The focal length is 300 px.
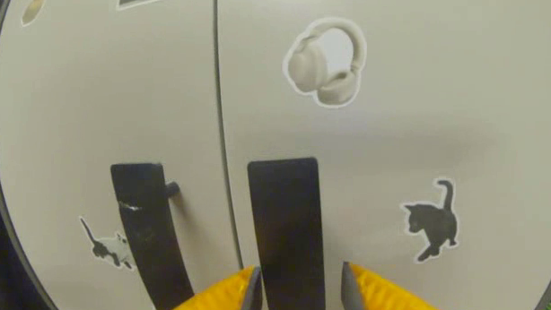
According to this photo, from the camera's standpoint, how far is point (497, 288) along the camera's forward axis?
5.41 inches

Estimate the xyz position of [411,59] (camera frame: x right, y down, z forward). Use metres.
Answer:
(0.070, -0.057, 0.131)

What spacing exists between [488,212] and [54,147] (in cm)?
29.8

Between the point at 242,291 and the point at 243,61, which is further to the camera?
the point at 243,61

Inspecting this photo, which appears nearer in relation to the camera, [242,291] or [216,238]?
[242,291]

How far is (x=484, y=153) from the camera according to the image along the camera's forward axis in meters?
0.130

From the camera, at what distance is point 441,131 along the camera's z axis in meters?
0.133

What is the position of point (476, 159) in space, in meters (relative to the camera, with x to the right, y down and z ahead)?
(0.111, 0.003, 0.131)

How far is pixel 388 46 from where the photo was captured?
5.18 inches

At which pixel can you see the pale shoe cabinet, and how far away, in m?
(429, 26), 0.126 m

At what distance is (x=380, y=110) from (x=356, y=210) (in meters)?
0.060

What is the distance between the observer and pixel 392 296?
102 millimetres

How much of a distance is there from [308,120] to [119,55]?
0.127m

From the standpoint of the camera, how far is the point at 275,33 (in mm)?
139

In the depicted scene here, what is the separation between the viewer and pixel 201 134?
0.497 feet

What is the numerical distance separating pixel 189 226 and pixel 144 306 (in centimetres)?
10.5

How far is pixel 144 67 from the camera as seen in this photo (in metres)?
0.152

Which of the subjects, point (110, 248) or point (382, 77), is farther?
point (110, 248)
